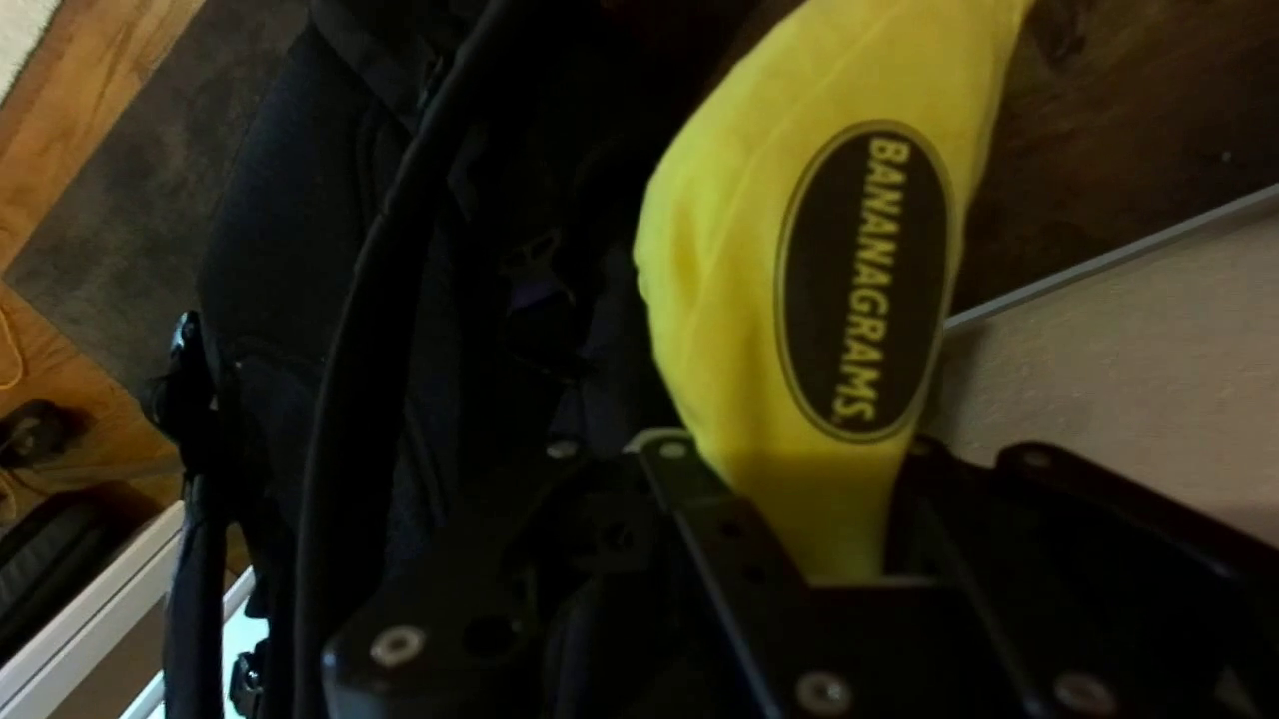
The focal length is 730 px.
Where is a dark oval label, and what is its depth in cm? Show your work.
Position in the image: (867, 216)
Opposite edges: (850, 440), (875, 123)
Size in the image = sqrt((875 - 850)^2 + (440 - 123)^2) = 318 px
Real size: about 4.9 cm
Distance from the camera = focal length * real size / size in the image = 730 * 4.9 / 318 = 11.2 cm
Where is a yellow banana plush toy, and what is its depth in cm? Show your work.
Position in the image: (814, 183)
Opposite edges: (641, 215), (948, 298)
Size in the image = sqrt((948 - 641)^2 + (298 - 215)^2) = 318 px
Real size: about 5.3 cm
Distance from the camera = focal length * real size / size in the image = 730 * 5.3 / 318 = 12.2 cm
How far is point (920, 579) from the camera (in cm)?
9.5
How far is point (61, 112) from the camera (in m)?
1.518
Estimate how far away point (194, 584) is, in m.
0.361
